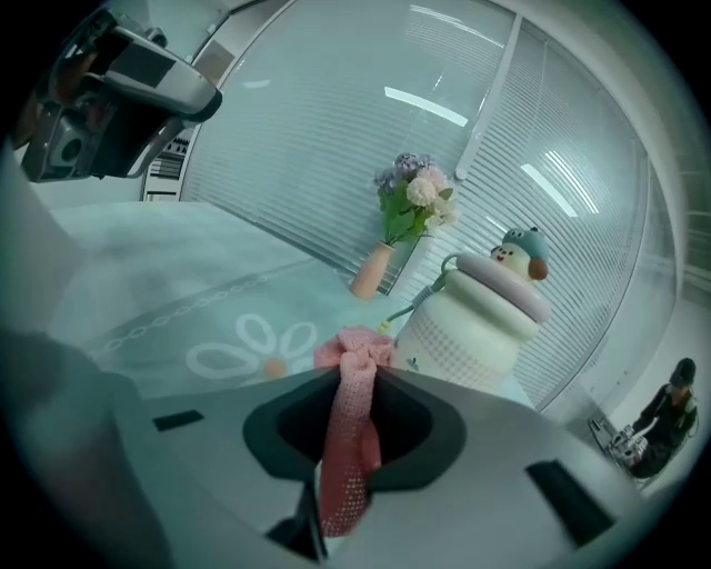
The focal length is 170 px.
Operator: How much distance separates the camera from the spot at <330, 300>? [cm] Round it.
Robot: I'd say 31 cm.
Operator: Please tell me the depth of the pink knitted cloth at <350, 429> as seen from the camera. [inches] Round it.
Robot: Looks like 3 in.
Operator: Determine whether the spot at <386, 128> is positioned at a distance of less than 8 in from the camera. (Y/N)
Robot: N
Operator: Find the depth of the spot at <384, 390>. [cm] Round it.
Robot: The camera is 8 cm from the spot at <384, 390>.
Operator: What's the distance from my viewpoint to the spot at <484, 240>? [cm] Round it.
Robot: The spot at <484, 240> sits about 39 cm away.
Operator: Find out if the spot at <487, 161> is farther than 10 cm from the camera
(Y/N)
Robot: Y
